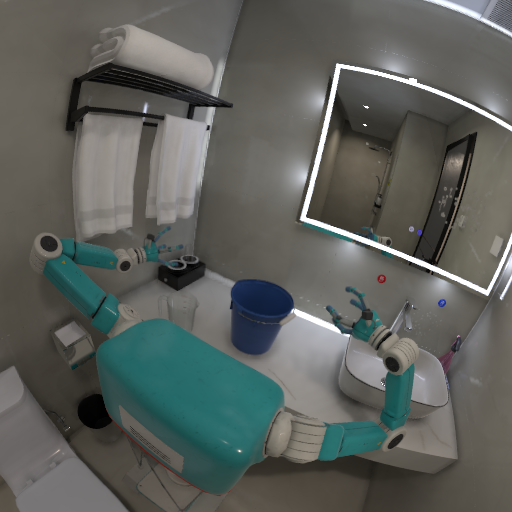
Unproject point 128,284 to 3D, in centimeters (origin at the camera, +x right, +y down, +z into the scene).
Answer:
(-61.5, 13.8, 104.7)

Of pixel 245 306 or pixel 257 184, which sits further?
pixel 257 184

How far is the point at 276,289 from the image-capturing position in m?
0.975

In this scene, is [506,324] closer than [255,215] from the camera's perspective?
Yes

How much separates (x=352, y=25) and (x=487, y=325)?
1.493m

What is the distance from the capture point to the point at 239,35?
0.905 meters

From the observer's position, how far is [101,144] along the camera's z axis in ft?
2.040

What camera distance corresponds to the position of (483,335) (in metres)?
0.703

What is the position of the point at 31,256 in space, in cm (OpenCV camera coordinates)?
(-62.2, 0.1, 46.3)

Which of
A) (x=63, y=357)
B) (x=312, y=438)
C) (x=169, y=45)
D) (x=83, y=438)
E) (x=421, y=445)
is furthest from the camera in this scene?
(x=83, y=438)

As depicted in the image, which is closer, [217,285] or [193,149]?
[193,149]

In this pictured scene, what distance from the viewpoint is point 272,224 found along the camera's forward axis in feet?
3.810

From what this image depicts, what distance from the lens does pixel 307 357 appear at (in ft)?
3.052

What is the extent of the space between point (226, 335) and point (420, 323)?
0.919 m

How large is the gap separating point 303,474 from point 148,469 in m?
0.852

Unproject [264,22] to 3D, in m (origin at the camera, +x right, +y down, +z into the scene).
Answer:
(0.044, -1.204, 0.827)

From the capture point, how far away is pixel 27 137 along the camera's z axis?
0.415 m

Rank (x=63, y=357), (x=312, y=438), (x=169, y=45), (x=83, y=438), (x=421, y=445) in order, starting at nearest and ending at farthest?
(x=312, y=438), (x=169, y=45), (x=421, y=445), (x=63, y=357), (x=83, y=438)

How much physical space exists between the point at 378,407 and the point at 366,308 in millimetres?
493

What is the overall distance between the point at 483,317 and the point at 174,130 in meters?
1.586

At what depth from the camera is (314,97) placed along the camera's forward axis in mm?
884

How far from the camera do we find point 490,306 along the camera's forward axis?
28.51 inches

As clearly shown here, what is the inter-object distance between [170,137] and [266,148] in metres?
0.460
